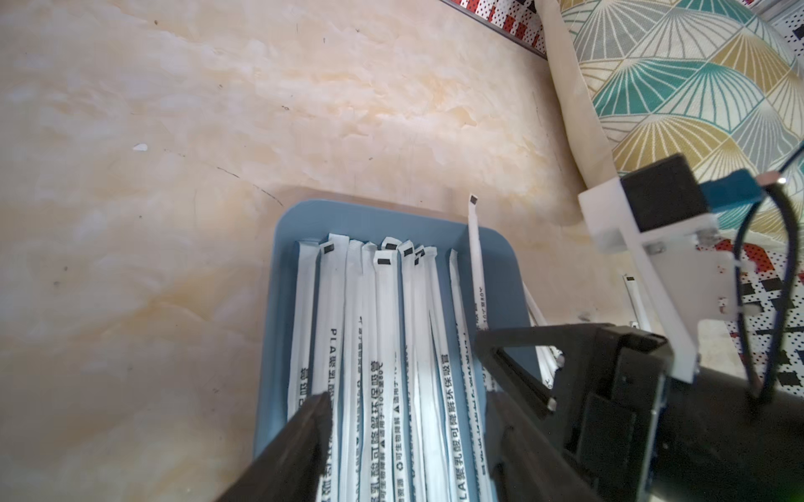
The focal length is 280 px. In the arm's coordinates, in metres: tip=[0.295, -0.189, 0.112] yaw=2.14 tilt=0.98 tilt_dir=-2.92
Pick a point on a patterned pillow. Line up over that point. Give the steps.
Patterned pillow: at (691, 72)
Where the gripper would land: (335, 398)
Gap right in the image ~ 0.303 m
Gap up in the image ~ 0.281 m
Image right, in the arm's axes = (cos(yaw), sin(yaw)) = (cos(2.14), sin(2.14)) = (-0.539, 0.842)
Image up, in the arm's axes = (-sin(yaw), cos(yaw)) = (-0.842, -0.539)
Move = gap right * image right + gap up * image up = 0.303 * (-0.539, 0.842) + 0.281 * (-0.842, -0.539) = (-0.400, 0.104) m
New position = tip + move = (0.295, -0.189) + (-0.400, 0.104) = (-0.105, -0.085) m
Distance to move = sqrt((-0.400)**2 + 0.104**2) = 0.413 m
Already lined up (within 0.02 m)? 0.413 >= 0.02, so no
